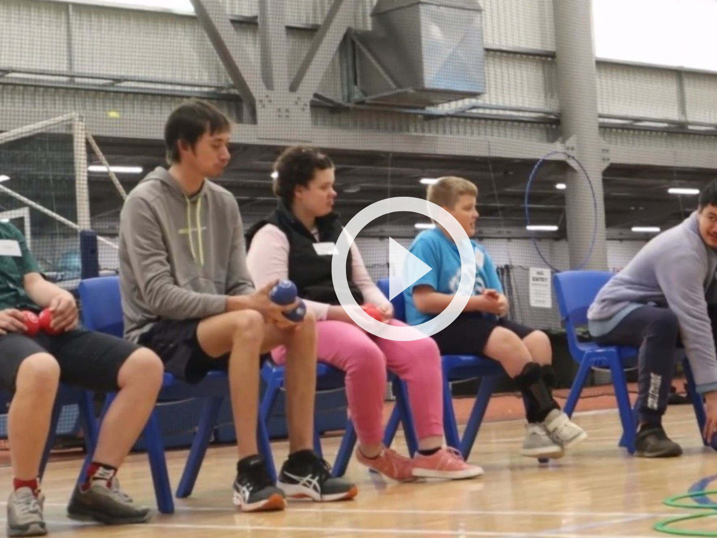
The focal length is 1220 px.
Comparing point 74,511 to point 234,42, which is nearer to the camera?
point 74,511

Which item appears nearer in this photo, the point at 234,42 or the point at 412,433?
the point at 412,433

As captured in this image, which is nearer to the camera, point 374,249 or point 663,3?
point 663,3

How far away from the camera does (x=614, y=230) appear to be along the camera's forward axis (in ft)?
65.0

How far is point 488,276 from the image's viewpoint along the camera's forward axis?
3.97 m

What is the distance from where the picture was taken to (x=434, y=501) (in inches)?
114

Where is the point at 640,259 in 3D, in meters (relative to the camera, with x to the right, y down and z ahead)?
(0.96, -0.03, 4.12)

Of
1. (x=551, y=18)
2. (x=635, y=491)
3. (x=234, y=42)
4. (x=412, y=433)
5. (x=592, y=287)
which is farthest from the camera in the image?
(x=551, y=18)

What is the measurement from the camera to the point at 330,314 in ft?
11.2

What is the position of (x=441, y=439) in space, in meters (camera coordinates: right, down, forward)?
(0.24, 0.49, 3.46)

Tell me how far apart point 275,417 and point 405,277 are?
3.00m

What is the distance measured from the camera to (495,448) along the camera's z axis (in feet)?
16.1

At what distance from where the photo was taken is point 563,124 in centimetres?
1090

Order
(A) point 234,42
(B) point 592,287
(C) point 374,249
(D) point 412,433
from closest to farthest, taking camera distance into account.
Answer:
(D) point 412,433, (B) point 592,287, (A) point 234,42, (C) point 374,249

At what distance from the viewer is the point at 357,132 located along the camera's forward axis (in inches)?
383

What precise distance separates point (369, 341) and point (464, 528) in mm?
1031

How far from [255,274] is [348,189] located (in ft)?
32.3

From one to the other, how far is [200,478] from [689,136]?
31.9 ft

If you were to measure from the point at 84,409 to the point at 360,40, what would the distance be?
22.6 ft

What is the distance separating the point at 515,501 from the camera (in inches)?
110

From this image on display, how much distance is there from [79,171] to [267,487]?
4578mm

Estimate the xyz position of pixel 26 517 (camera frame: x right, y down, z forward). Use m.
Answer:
(-0.74, 0.55, 2.74)

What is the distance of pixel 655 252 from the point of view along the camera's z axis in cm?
402
